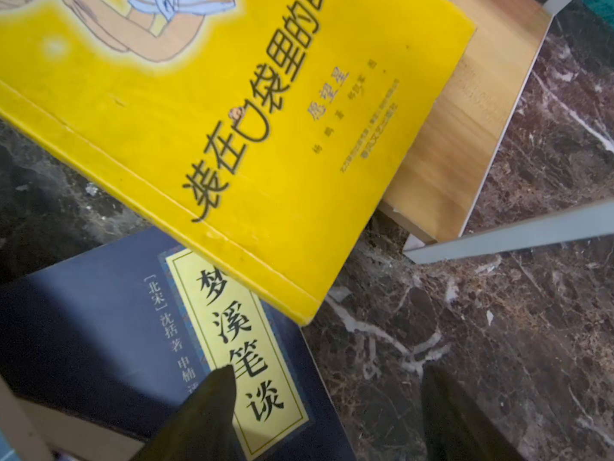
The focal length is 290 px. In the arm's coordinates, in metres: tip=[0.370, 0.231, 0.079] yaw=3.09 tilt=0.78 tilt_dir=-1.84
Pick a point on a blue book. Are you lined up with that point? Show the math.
Blue book: at (104, 336)
Where the gripper would land if it went straight down: (301, 363)
Offset right in the picture ~ -0.083 m
Offset up in the picture ~ 0.013 m
Picture right, in the arm's axes = (cos(yaw), sin(yaw)) = (cos(3.09), sin(3.09)) = (-0.999, 0.052)
Picture up, in the arm's axes = (-sin(yaw), cos(yaw)) = (-0.052, -0.999)
Move = offset right * picture right + offset up * picture up = -0.083 * (-0.999, 0.052) + 0.013 * (-0.052, -0.999) = (0.082, -0.017) m
Goal = tip + move = (0.370, 0.231) + (0.082, -0.017) = (0.452, 0.214) m
Length of the move = sqrt(0.082**2 + (-0.017)**2) = 0.084 m
Lined up (within 0.02 m)? 0.084 >= 0.02, so no
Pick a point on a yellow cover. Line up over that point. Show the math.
Yellow cover: at (233, 83)
Where the gripper would land if it went straight down: (301, 363)
Offset right in the picture ~ -0.036 m
Offset up in the picture ~ 0.101 m
Picture right, in the arm's axes = (cos(yaw), sin(yaw)) = (cos(3.09), sin(3.09)) = (-0.999, 0.052)
Picture up, in the arm's axes = (-sin(yaw), cos(yaw)) = (-0.052, -0.999)
Move = offset right * picture right + offset up * picture up = -0.036 * (-0.999, 0.052) + 0.101 * (-0.052, -0.999) = (0.031, -0.103) m
Goal = tip + move = (0.370, 0.231) + (0.031, -0.103) = (0.401, 0.128) m
Length of the move = sqrt(0.031**2 + (-0.103)**2) = 0.108 m
Lined up before moving (within 0.02 m)? 0.108 >= 0.02, so no
